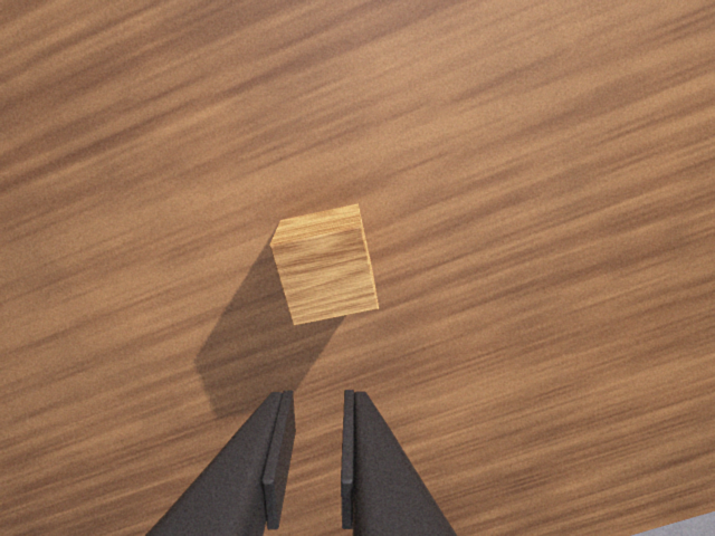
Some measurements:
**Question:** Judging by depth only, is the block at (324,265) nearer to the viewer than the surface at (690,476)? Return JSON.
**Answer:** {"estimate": true}

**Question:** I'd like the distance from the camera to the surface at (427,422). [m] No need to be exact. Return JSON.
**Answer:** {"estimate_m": 0.28}

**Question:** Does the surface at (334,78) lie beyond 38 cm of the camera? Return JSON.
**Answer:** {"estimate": false}

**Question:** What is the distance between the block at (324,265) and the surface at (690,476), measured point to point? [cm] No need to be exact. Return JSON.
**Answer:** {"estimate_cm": 29}

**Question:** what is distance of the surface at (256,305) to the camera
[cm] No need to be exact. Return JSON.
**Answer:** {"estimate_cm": 25}

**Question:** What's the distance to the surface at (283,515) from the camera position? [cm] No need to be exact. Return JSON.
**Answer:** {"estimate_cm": 31}

